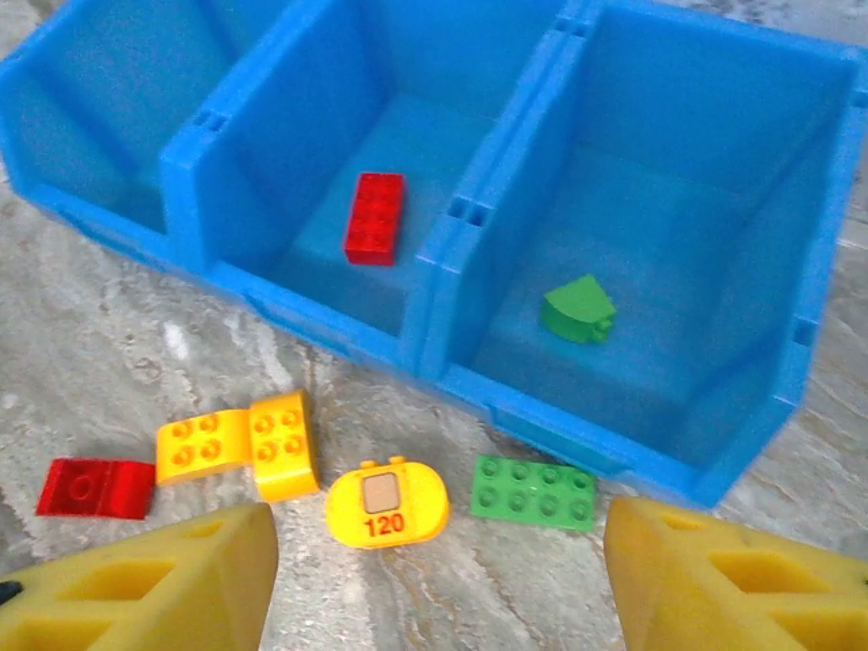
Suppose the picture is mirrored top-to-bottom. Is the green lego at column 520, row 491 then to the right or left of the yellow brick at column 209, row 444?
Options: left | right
right
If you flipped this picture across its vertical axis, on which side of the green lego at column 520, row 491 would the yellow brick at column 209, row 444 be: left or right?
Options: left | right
right
